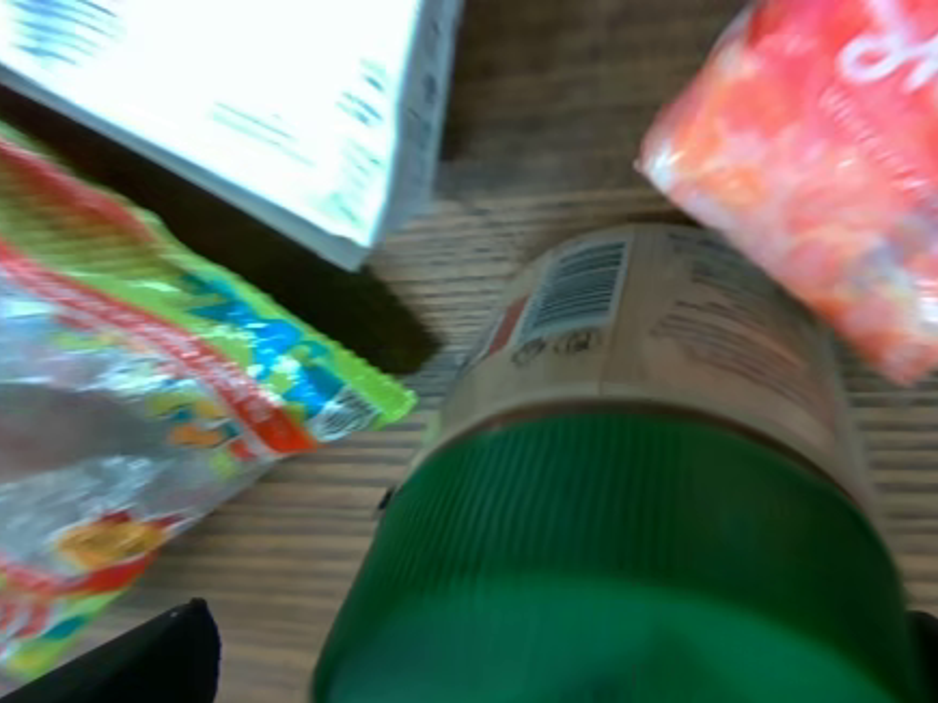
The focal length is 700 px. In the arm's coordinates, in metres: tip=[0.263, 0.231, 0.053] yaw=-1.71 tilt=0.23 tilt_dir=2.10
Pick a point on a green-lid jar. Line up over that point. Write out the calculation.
Green-lid jar: at (667, 346)
Going straight down, the gripper lands at: (607, 390)
Gap right in the picture ≈ 0.012 m
Gap up in the picture ≈ 0.040 m
Picture right, in the arm's axes = (cos(yaw), sin(yaw)) = (cos(-1.71), sin(-1.71)) = (-0.139, -0.990)
Picture up, in the arm's axes = (-sin(yaw), cos(yaw)) = (0.990, -0.139)
Move = gap right × picture right + gap up × picture up = 0.012 × (-0.139, -0.990) + 0.040 × (0.990, -0.139) = (0.038, -0.017) m
New position = tip + move = (0.263, 0.231) + (0.038, -0.017) = (0.301, 0.214) m
Distance to move = √(0.038² + (-0.017)²) = 0.042 m
Lined up already (within 0.02 m)? 0.042 ≥ 0.02, so no
